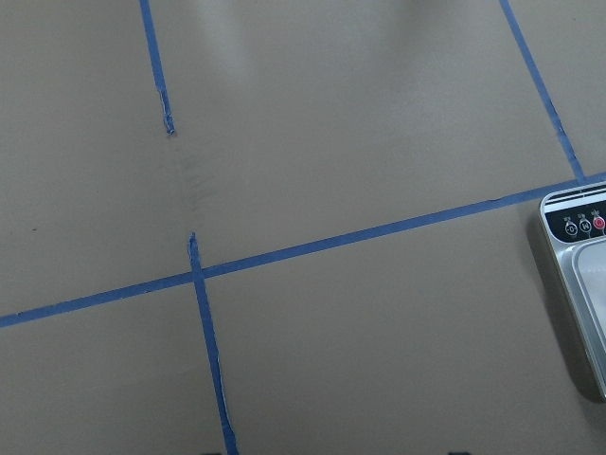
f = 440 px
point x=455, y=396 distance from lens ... 40.1 cm.
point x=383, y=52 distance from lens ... 48.3 cm.
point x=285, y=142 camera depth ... 45.5 cm.
